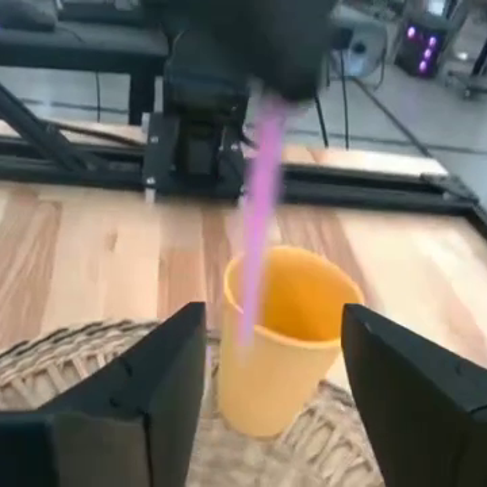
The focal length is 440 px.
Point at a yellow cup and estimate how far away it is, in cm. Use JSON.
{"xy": [273, 371], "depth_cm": 23.9}
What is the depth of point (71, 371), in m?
0.312
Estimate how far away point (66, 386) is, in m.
0.303
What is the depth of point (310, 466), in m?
0.282
